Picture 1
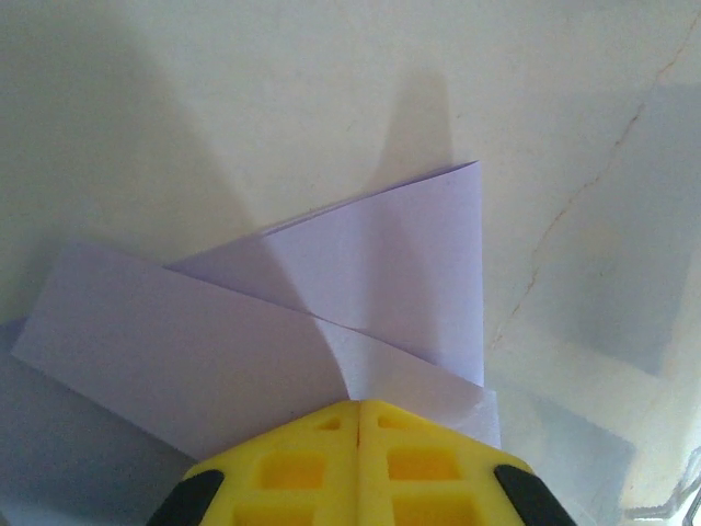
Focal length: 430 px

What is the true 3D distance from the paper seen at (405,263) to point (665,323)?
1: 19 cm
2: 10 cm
1
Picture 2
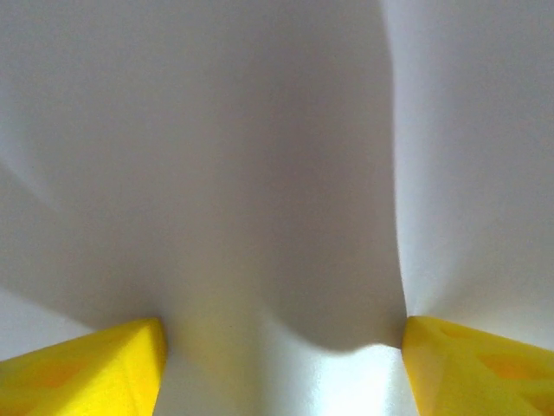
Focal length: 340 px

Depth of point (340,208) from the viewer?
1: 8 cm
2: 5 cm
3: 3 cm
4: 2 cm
1
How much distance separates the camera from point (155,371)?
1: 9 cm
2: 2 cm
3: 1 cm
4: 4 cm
1
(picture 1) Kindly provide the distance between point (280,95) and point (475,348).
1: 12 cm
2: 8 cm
2
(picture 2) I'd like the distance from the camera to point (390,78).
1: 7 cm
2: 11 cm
1
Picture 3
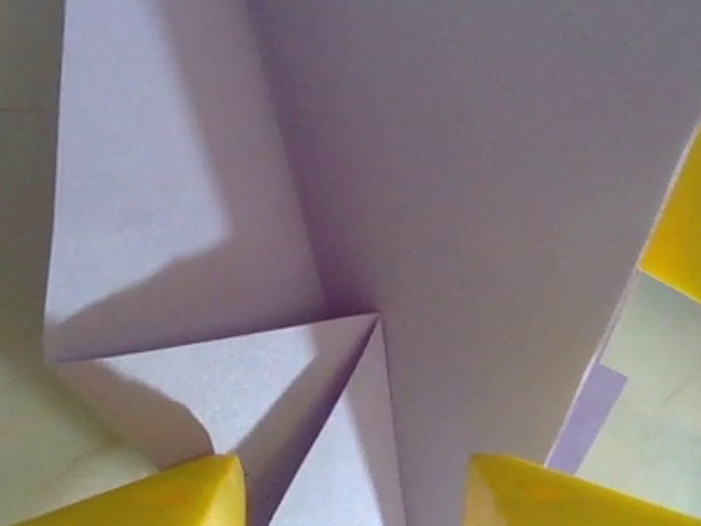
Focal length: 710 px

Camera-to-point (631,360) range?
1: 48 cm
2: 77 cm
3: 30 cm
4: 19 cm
4
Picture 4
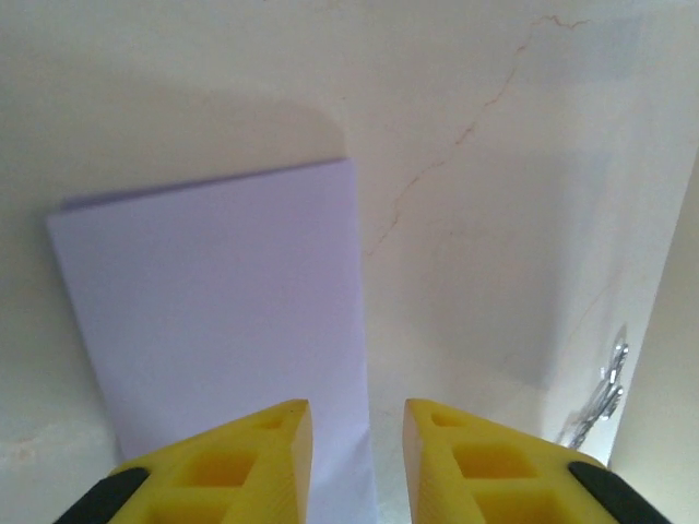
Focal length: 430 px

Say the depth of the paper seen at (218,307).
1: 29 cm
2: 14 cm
2
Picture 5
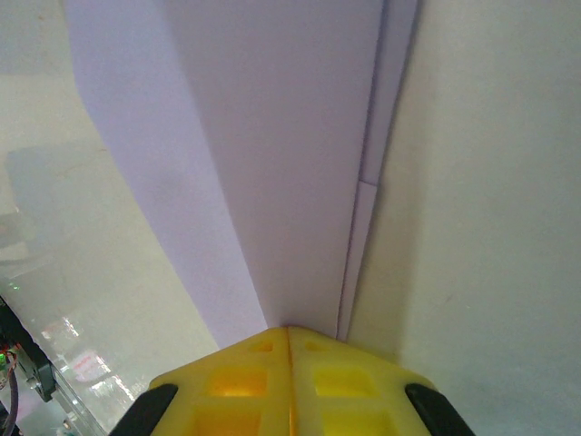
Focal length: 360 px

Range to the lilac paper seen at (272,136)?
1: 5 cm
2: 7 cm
2
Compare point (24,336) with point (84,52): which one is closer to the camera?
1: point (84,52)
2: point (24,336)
1
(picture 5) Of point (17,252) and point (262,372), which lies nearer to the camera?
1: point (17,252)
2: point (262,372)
2
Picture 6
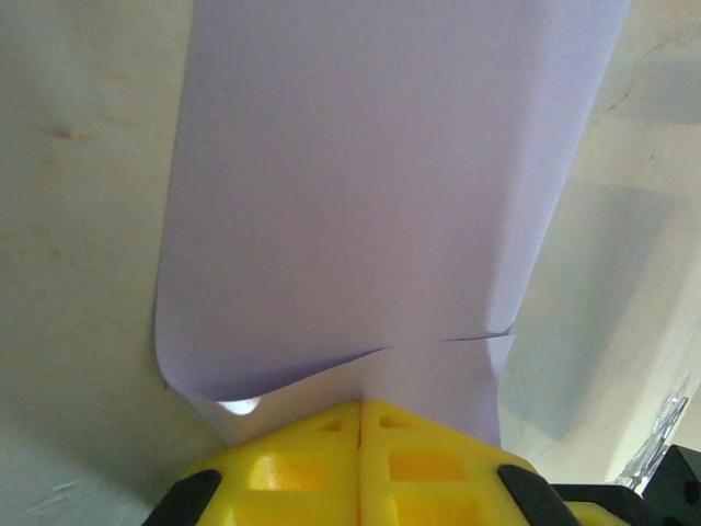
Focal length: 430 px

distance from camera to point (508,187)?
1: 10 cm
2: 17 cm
1
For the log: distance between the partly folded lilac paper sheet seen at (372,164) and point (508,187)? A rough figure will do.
4 cm
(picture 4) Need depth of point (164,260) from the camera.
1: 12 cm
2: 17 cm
1
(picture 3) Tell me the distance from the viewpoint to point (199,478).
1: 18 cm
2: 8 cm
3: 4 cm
2
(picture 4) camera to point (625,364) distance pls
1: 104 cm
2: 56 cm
2
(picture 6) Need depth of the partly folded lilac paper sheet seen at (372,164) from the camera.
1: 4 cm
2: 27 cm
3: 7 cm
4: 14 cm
3
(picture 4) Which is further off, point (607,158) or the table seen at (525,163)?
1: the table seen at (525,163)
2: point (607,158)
2
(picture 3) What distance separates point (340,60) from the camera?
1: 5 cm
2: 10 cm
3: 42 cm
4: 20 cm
2
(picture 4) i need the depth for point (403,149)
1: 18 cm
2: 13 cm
1
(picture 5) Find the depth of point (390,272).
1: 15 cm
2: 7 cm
2
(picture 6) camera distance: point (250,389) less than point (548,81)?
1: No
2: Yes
2
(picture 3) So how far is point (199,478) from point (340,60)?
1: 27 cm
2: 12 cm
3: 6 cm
3
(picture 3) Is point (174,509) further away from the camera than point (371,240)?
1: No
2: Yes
1
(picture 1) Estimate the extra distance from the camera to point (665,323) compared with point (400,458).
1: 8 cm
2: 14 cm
2
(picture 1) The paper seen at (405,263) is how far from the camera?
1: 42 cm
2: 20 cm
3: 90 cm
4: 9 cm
4
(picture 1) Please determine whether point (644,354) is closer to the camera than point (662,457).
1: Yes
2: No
1
